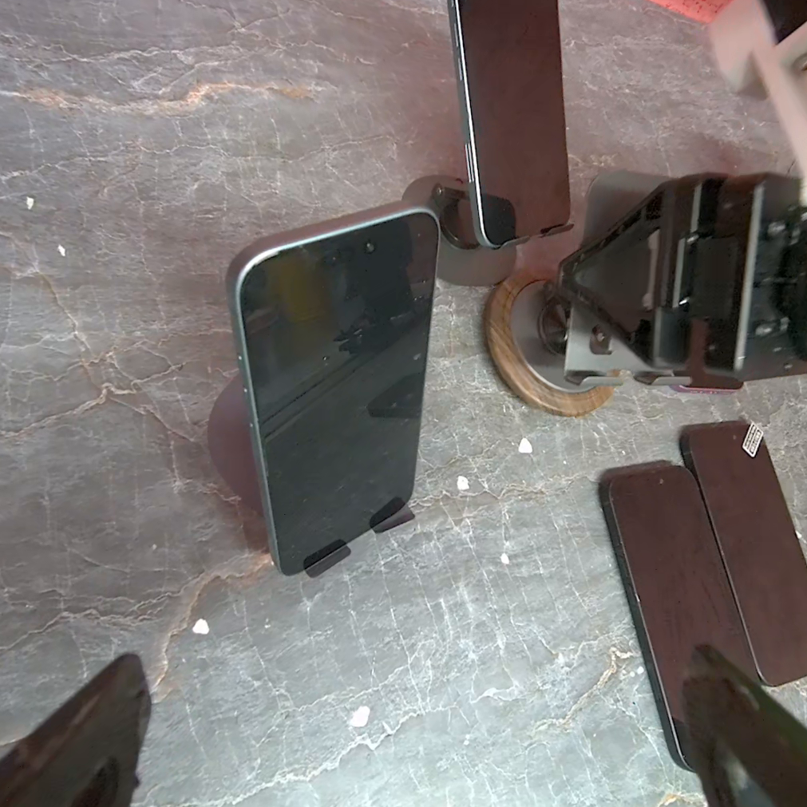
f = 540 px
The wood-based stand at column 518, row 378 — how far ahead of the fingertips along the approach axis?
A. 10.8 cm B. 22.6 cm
B
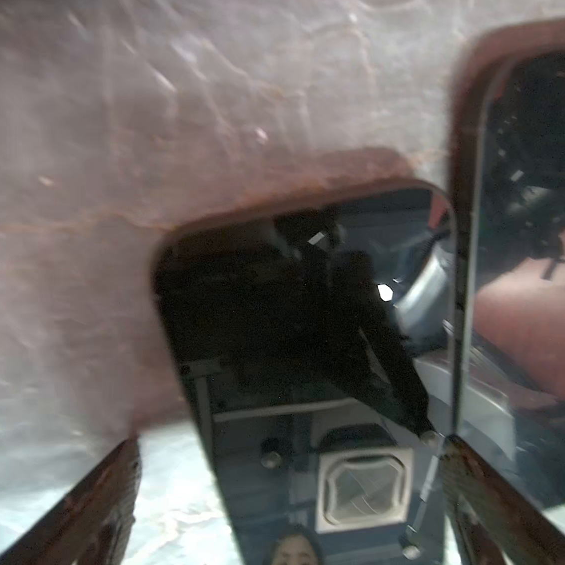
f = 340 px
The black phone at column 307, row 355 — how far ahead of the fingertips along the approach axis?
0.6 cm.
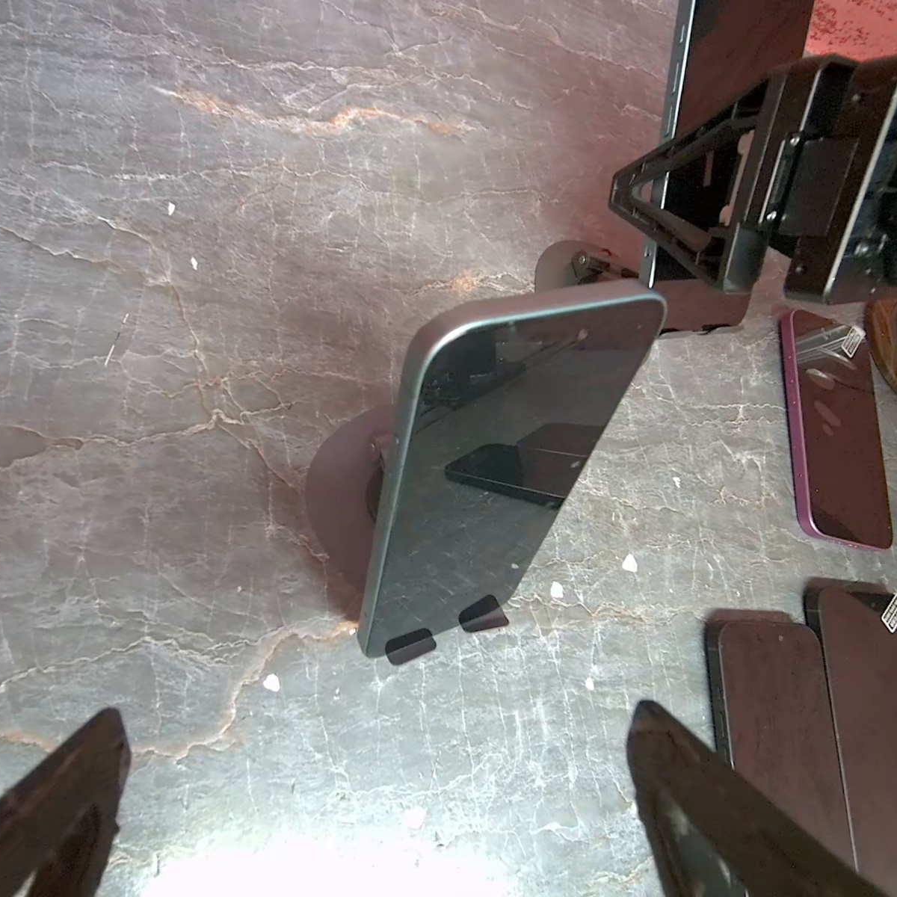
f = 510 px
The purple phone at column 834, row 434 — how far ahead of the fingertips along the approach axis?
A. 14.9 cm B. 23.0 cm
B
